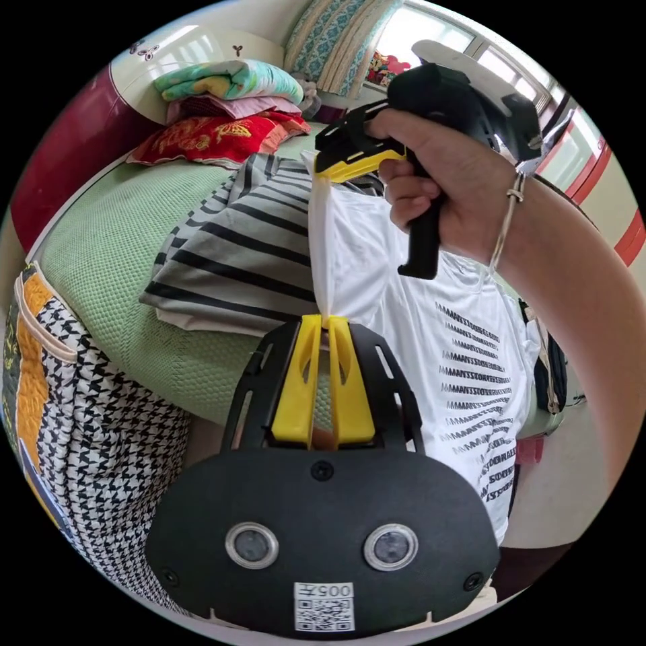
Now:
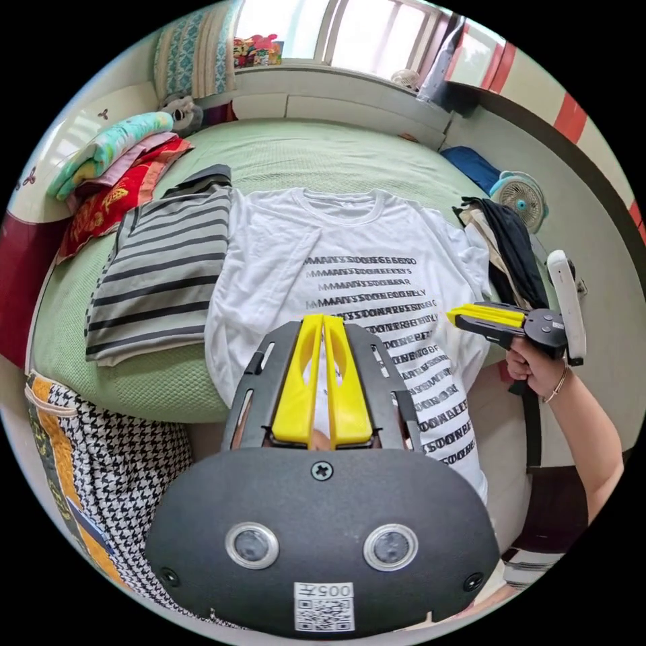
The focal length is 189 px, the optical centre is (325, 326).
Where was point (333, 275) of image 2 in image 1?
[456, 332]
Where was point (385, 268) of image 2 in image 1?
[486, 340]
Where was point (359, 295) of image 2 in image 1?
[473, 358]
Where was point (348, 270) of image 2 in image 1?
[467, 333]
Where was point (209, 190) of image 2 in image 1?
[364, 191]
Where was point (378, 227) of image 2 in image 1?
[481, 300]
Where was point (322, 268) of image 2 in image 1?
[453, 323]
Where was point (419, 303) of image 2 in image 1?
[501, 378]
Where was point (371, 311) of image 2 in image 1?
[479, 375]
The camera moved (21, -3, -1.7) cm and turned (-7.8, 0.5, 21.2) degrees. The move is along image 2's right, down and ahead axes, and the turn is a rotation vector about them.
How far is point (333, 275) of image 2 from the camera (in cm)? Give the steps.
Same point in image 1: (456, 332)
Lens distortion: too large to triangulate
Estimated depth: about 30.4 cm
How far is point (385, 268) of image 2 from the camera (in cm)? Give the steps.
Same point in image 1: (486, 340)
Lens distortion: too large to triangulate
Estimated depth: about 33.1 cm
